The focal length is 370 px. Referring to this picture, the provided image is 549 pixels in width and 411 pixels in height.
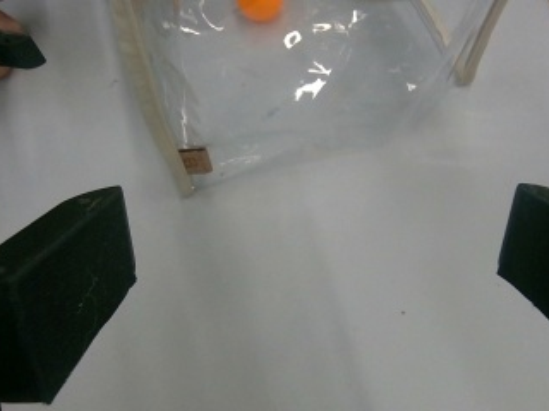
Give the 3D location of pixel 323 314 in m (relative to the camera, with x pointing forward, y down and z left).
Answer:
(0.254, 0.075, -0.034)

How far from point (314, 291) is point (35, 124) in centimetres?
26.7

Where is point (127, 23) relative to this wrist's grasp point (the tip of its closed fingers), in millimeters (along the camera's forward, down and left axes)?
(35, -80, 70)

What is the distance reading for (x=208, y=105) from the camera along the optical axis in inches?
11.94

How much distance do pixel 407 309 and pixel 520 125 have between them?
6.43 inches

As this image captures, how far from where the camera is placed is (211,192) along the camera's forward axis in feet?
0.933

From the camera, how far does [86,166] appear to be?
0.986 feet

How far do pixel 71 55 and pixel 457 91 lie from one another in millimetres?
325

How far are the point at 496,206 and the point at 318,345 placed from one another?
0.525 feet

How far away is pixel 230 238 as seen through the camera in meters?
0.274

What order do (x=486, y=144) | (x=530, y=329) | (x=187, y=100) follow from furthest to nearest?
(x=187, y=100) > (x=486, y=144) > (x=530, y=329)

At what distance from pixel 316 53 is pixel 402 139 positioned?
0.328 feet

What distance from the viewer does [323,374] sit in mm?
244

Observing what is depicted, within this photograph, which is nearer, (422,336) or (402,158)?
(422,336)

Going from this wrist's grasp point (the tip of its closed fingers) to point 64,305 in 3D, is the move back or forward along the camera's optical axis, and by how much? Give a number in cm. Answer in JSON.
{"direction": "back", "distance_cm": 4.7}

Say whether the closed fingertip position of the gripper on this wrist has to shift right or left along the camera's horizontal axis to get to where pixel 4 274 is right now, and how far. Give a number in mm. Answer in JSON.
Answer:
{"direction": "left", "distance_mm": 53}

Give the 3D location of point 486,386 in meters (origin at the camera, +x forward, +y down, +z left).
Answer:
(0.232, 0.117, -0.137)

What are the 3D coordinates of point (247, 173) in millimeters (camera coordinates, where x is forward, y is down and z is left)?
(285, -24, 20)

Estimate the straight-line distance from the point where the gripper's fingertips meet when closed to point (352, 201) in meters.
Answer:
0.166

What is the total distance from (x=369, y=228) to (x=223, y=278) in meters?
0.110

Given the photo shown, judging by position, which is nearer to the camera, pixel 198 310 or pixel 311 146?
pixel 198 310

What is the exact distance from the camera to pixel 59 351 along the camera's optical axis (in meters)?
0.064

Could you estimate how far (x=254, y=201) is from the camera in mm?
279

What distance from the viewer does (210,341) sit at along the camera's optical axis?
10.12 inches

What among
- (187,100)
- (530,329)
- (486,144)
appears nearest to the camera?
(530,329)

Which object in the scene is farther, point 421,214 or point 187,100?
point 187,100

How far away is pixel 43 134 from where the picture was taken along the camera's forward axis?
31.2cm
